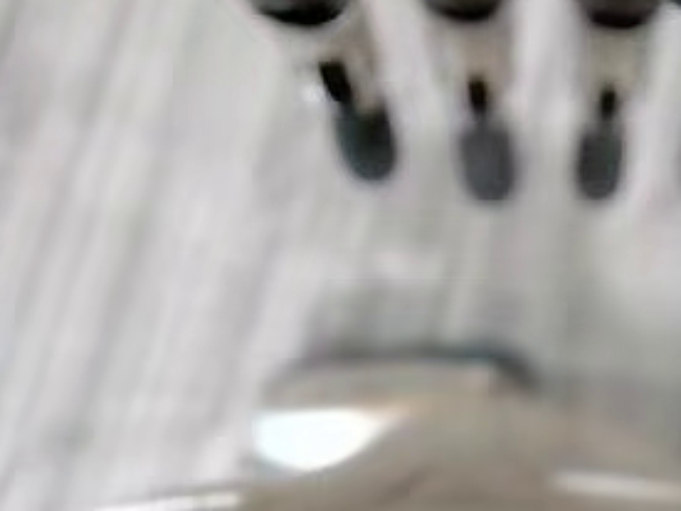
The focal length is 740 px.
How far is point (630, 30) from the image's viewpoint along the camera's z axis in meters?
0.124

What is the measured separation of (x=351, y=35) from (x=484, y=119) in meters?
0.048

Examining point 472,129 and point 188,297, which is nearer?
point 472,129

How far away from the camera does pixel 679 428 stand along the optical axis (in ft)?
1.631

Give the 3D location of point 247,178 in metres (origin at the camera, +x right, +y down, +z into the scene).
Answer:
(-0.060, -0.051, 0.556)

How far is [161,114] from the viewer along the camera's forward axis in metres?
0.570

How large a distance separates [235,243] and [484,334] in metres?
0.184

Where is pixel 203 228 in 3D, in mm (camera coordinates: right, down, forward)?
(-89, -16, 554)

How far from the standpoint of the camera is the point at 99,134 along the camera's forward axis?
573mm

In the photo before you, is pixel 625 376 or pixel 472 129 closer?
pixel 472 129

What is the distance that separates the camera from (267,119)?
0.560 metres

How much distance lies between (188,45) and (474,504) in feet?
1.536

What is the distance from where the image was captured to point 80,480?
542 mm

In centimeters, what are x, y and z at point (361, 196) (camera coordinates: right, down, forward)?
(1.7, -4.1, 54.5)

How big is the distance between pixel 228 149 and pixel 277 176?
0.124 feet

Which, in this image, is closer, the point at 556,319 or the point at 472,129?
the point at 472,129

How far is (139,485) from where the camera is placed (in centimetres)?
53.6

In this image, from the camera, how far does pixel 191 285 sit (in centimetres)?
55.1

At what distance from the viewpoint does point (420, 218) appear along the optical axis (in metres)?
0.539

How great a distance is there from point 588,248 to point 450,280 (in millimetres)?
104

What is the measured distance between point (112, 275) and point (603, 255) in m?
0.341
